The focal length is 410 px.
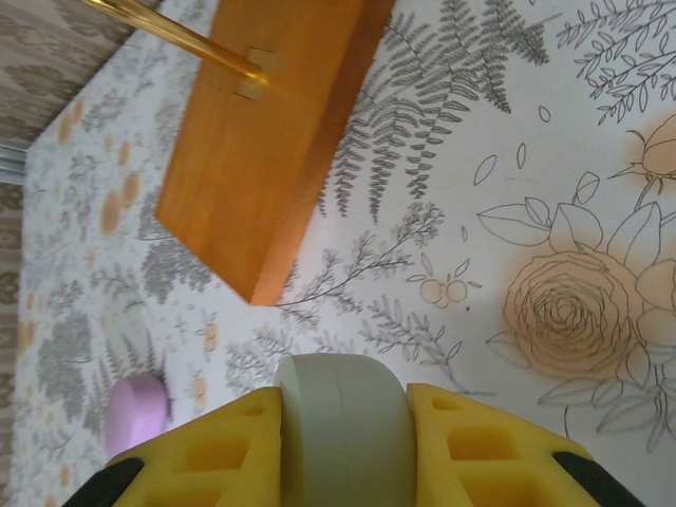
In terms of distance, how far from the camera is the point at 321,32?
0.623 ft

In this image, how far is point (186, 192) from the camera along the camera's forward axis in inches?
9.89

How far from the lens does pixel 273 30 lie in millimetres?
211

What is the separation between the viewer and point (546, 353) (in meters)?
0.13

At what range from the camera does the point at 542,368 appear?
135 mm

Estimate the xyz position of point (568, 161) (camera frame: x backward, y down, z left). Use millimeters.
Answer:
(-135, -30, -75)

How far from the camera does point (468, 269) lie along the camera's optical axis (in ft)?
0.50

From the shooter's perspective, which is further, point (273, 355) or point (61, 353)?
point (61, 353)

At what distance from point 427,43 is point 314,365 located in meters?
0.15

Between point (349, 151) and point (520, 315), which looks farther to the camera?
point (349, 151)

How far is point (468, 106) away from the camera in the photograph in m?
0.16

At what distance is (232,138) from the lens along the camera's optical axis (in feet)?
0.74

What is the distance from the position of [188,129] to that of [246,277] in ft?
0.36

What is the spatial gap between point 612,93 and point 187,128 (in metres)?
0.22

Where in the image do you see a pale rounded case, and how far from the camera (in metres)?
(343,424), 0.076 metres

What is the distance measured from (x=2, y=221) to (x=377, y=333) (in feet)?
2.17

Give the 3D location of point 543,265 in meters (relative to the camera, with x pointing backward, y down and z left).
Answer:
(-0.137, 0.004, -0.068)

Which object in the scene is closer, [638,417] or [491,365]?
[638,417]
